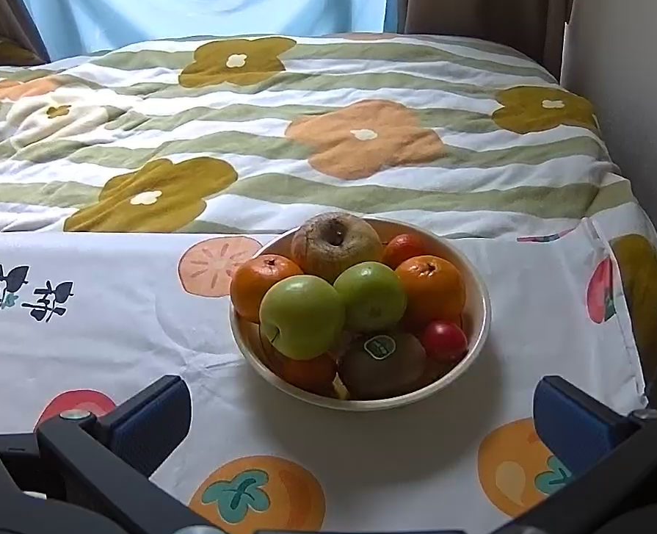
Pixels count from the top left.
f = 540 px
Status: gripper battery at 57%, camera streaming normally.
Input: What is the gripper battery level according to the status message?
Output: The gripper battery is at 57%.
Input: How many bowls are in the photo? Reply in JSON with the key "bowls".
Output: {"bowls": 1}
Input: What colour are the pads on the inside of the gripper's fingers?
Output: The pads are dark blue.
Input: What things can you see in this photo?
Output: I can see a bowl of mixed fruit on a white printed cloth, a bed with a flowered and striped cover behind it, and two gripper fingers at the front.
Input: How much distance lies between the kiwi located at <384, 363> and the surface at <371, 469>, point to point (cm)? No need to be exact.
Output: 7
